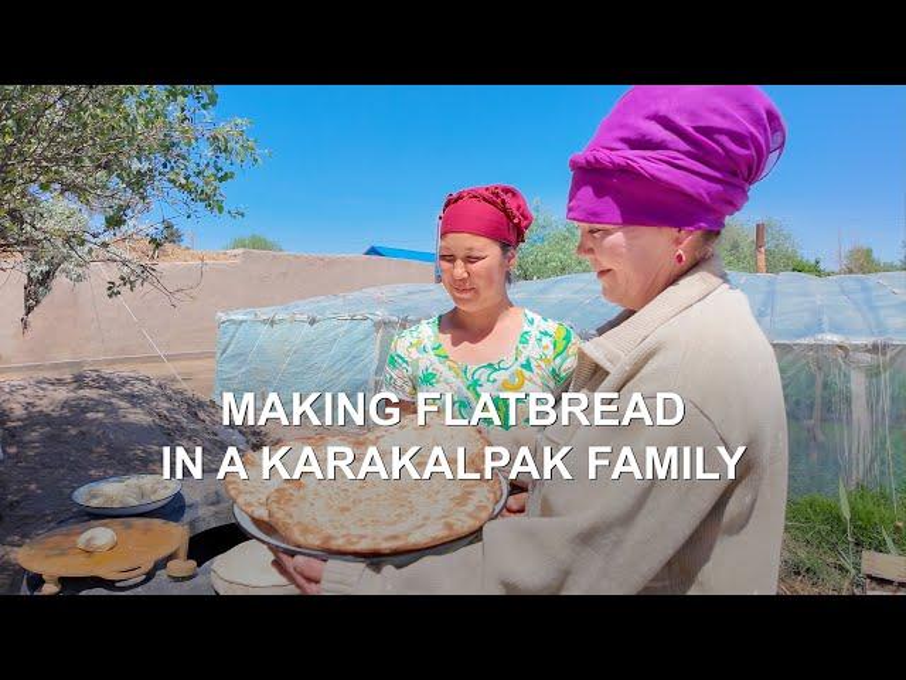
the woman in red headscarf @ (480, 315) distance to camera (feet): 7.4
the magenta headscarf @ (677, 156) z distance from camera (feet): 4.3
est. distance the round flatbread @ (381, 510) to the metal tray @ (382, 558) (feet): 0.6
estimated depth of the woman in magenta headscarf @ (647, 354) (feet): 4.2
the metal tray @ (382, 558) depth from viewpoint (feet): 4.6
